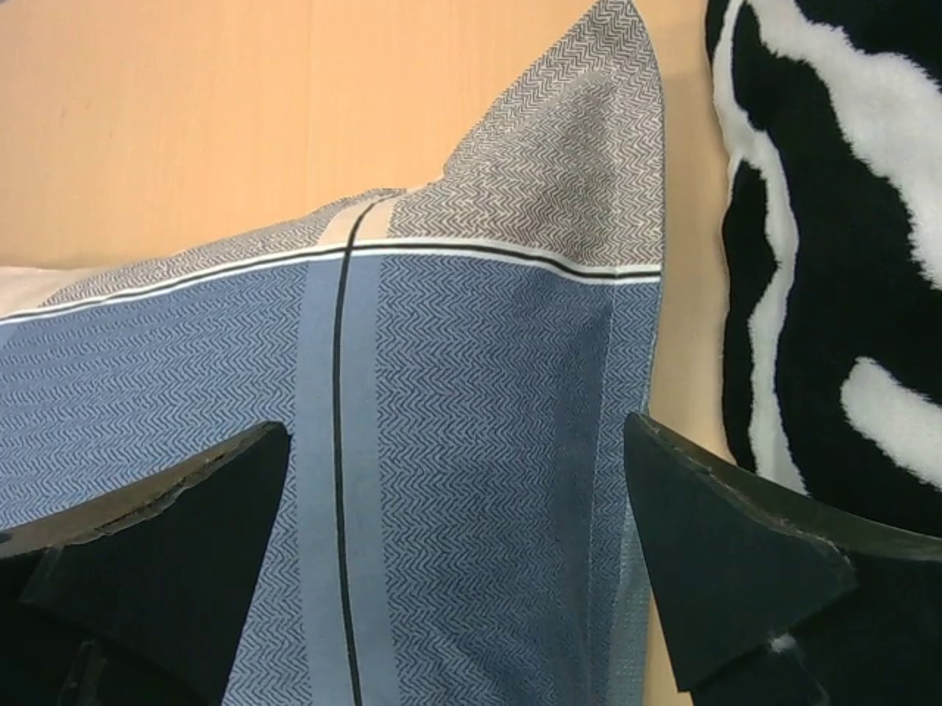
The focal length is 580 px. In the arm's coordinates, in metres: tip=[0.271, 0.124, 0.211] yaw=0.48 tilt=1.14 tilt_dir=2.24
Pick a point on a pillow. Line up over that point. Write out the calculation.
Pillow: pixel (446, 337)
Going straight down, the gripper lands at: (534, 449)
Error right in the image ≈ -0.023 m
Error up in the image ≈ 0.039 m
Image right, in the arm's axes = (cos(yaw), sin(yaw)) = (cos(0.48), sin(0.48)) = (0.887, 0.462)
Image up, in the arm's axes = (-sin(yaw), cos(yaw)) = (-0.462, 0.887)
Move = error right * image right + error up * image up = -0.023 * (0.887, 0.462) + 0.039 * (-0.462, 0.887) = (-0.038, 0.024) m
Target = tip + move = (0.271, 0.124) + (-0.038, 0.024) = (0.233, 0.148) m
Distance to move = sqrt((-0.038)^2 + 0.024^2) = 0.045 m
Lined up before the move (within 0.02 m)? 0.045 >= 0.02, so no
